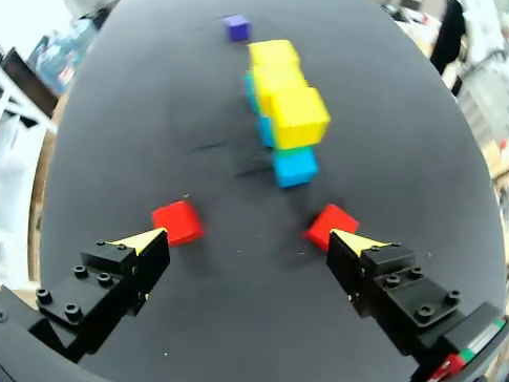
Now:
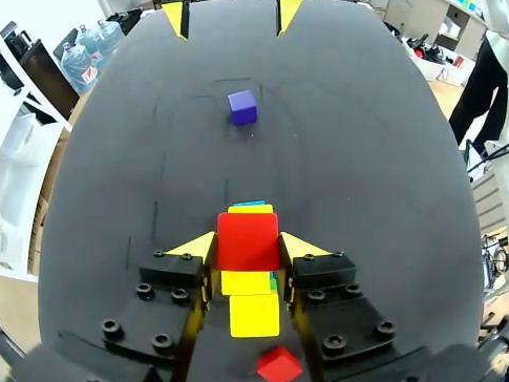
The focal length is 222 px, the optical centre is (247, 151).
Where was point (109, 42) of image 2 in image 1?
[83, 40]
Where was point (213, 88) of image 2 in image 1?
[205, 23]
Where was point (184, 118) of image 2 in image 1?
[185, 44]
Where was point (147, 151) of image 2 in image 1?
[155, 72]
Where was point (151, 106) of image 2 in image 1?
[153, 44]
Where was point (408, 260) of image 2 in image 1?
[407, 126]
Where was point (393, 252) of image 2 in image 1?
[391, 118]
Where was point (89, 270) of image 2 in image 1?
[100, 189]
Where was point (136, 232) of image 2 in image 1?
[152, 133]
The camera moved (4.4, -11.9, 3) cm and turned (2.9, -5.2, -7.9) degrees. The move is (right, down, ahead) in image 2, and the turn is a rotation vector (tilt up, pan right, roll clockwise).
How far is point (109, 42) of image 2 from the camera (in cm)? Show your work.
Same point in image 1: (83, 40)
Lens distortion: too large to triangulate
Depth ≈ 147.2 cm
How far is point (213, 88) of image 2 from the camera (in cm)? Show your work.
Same point in image 1: (205, 23)
Lens distortion: too large to triangulate
Depth ≈ 33.0 cm
